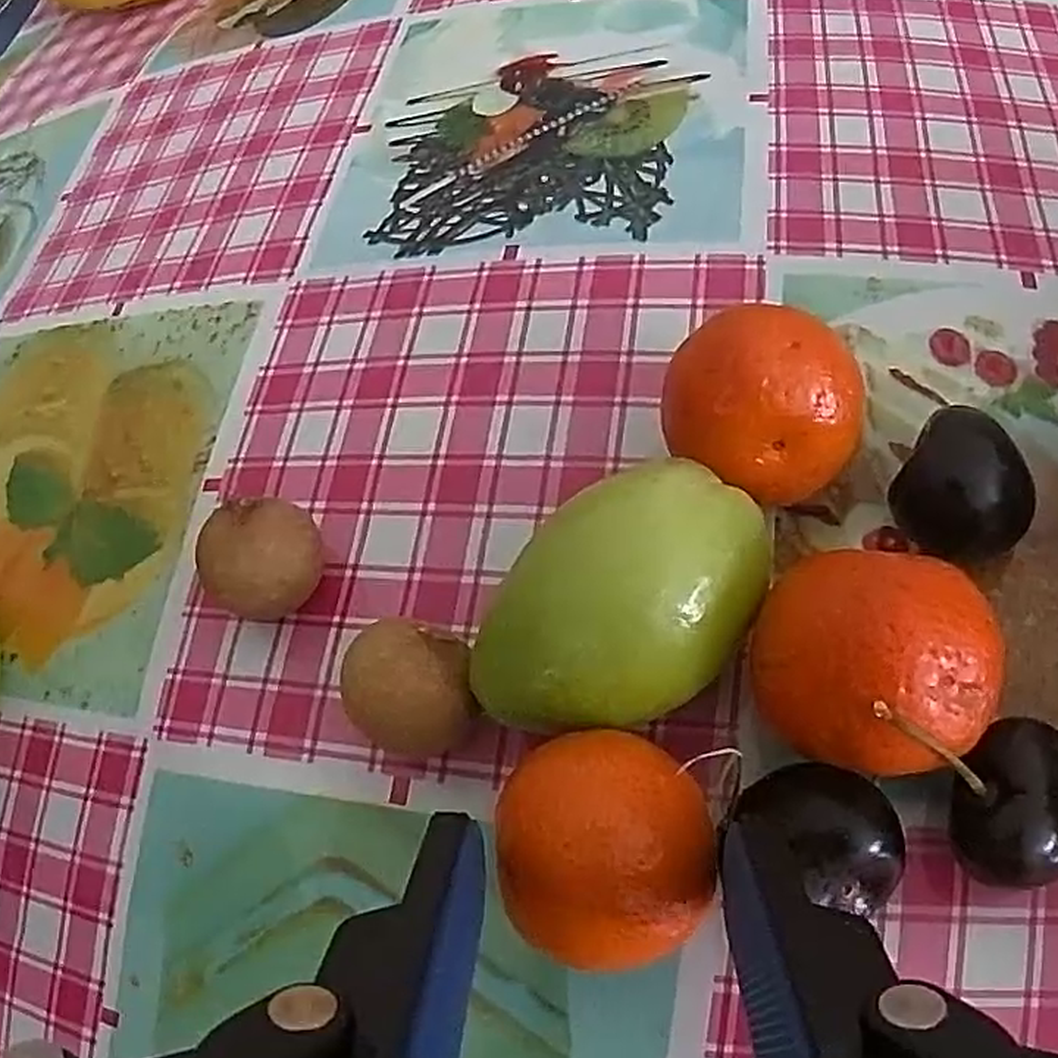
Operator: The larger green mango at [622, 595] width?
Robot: 3.8cm
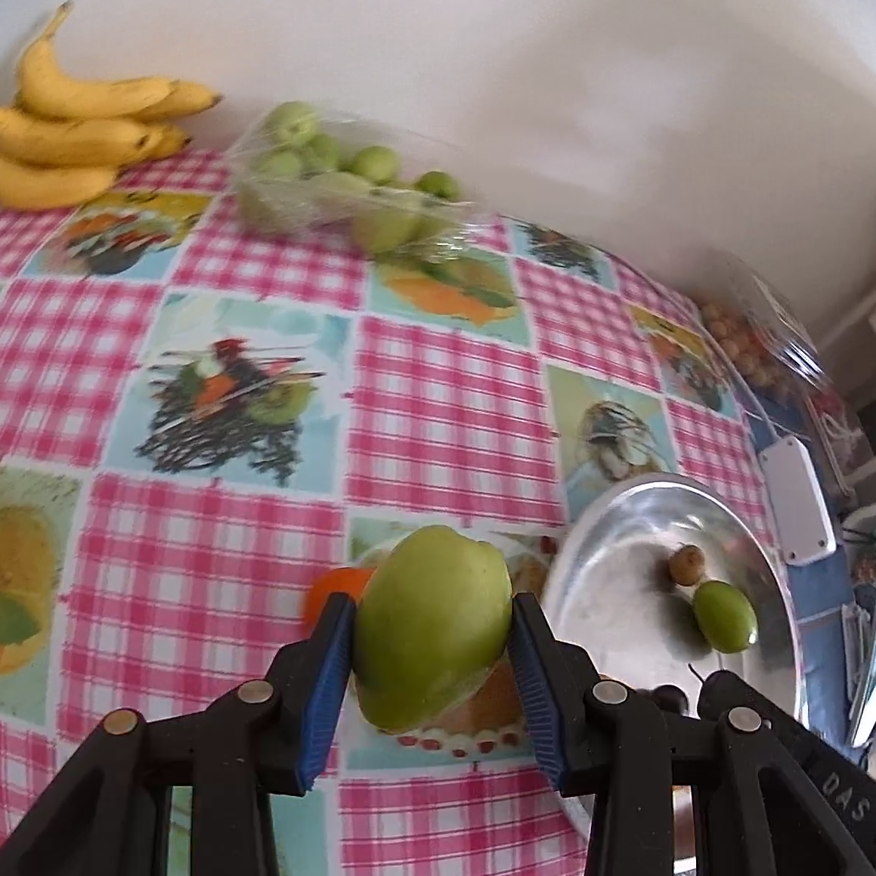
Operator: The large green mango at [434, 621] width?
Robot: 3.7cm
